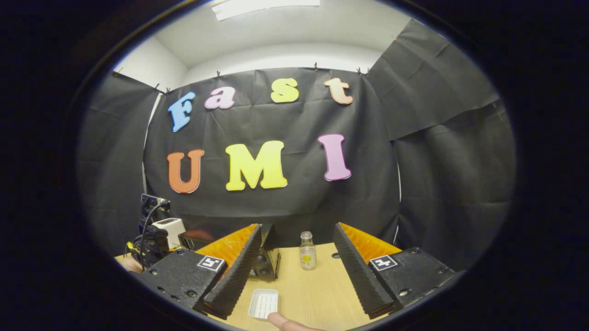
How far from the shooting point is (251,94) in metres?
0.92

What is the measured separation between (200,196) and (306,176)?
0.67 metres

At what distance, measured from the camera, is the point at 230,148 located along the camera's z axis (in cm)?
85.8

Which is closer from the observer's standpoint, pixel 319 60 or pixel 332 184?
pixel 332 184

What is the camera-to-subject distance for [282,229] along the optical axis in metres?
0.78

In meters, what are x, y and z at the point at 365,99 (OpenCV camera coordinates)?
(0.528, -0.603, 0.919)

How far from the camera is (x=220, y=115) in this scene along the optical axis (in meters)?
0.87

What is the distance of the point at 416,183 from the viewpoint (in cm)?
65.3

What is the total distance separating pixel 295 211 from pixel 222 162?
1.811 ft

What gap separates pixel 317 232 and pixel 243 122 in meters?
0.91

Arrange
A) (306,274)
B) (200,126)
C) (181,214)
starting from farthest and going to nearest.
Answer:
(200,126)
(181,214)
(306,274)

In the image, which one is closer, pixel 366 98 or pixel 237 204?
pixel 237 204

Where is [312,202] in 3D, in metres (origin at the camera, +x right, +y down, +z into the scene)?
(0.094, 0.216, 0.818)

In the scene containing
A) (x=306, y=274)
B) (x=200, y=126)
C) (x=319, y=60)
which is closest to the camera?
(x=306, y=274)

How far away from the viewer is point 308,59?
1.01 metres

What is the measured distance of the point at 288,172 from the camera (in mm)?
857

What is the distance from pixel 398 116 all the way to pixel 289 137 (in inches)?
29.07

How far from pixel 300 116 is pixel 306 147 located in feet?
0.82

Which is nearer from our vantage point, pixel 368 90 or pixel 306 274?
pixel 306 274

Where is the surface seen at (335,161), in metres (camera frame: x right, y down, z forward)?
(0.238, -0.053, 0.857)

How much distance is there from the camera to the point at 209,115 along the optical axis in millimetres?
851

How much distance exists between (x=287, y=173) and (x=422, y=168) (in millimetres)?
796

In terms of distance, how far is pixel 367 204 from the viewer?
830 millimetres
